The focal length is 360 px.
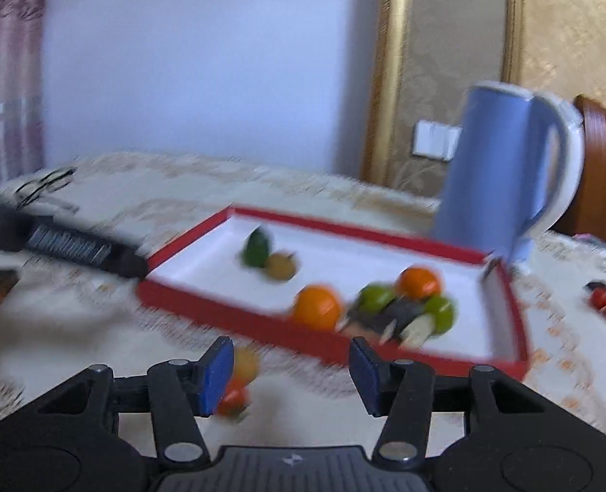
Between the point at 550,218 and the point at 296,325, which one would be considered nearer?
the point at 296,325

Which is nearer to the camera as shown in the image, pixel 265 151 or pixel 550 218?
pixel 550 218

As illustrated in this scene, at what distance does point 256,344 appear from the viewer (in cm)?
26.1

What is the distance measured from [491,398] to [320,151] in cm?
103.2

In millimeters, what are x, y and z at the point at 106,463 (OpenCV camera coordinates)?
(-33, 36, 46)

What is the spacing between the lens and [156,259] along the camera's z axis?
0.302 m

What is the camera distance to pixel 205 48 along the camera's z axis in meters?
0.977

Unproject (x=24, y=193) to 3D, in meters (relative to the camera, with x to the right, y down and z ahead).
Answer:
(-0.477, -0.096, 0.491)

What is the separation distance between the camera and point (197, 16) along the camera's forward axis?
3.077 feet

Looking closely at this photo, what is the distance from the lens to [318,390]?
22.7 centimetres

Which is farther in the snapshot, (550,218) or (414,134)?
(414,134)

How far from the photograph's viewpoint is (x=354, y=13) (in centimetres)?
88.3

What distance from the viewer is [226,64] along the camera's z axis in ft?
3.250

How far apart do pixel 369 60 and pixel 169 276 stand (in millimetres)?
878

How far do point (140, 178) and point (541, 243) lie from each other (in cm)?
74.4

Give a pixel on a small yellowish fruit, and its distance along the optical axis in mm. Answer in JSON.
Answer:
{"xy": [245, 362], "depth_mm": 217}

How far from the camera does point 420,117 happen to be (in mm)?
893

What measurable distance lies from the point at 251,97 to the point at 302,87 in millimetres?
154

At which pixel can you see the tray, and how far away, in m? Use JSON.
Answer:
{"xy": [247, 323], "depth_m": 0.255}
